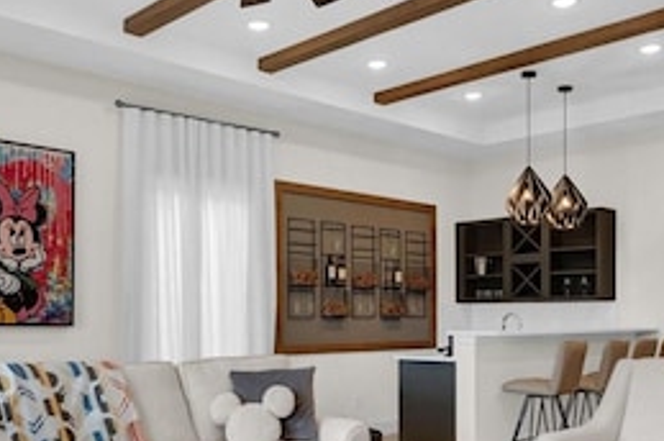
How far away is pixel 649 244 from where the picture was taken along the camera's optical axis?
274 inches

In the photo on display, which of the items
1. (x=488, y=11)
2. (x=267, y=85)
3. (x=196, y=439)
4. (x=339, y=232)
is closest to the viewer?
(x=196, y=439)

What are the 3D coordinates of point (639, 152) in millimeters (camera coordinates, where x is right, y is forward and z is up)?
(2645, 7115, 559)

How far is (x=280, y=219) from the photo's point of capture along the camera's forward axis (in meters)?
6.50

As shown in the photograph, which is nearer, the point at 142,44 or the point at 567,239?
the point at 142,44

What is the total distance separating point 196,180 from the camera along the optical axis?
5844mm

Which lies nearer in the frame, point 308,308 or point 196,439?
point 196,439

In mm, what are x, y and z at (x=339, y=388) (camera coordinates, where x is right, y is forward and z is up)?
(65, 6785, -1433)

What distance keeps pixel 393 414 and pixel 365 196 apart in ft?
6.51

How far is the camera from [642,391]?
4073mm

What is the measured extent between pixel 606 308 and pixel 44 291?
4783 mm

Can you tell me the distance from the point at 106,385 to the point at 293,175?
10.1ft

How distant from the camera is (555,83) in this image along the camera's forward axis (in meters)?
6.27

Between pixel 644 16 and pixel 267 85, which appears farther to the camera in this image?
pixel 267 85

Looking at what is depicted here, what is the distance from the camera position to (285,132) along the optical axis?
6.63 metres

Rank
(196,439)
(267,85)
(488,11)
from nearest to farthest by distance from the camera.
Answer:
(196,439)
(488,11)
(267,85)

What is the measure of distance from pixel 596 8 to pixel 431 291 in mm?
3570

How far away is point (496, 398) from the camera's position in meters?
5.54

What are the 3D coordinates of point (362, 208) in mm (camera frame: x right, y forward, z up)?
(269, 7178, 79)

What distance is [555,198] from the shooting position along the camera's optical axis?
612cm

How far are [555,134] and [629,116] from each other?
738mm

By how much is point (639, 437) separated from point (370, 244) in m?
3.58

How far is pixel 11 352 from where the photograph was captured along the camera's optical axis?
4.87m
